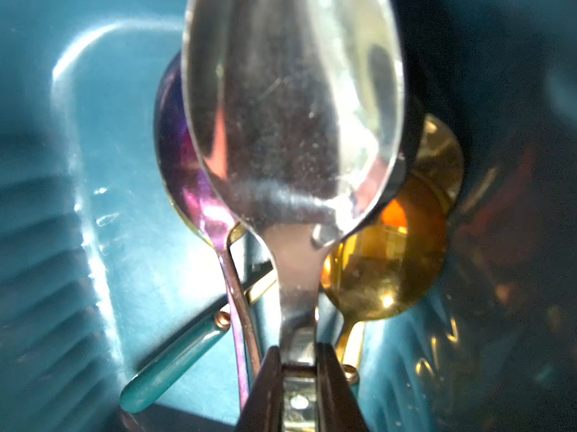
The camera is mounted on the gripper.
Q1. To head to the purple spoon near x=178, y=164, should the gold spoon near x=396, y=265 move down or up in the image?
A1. up

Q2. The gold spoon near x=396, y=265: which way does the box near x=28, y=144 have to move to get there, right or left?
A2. right

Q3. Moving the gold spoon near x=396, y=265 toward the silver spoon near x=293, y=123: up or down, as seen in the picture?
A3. up

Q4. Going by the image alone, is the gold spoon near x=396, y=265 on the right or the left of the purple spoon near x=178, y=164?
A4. right

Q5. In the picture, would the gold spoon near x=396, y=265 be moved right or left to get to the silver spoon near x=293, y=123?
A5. left

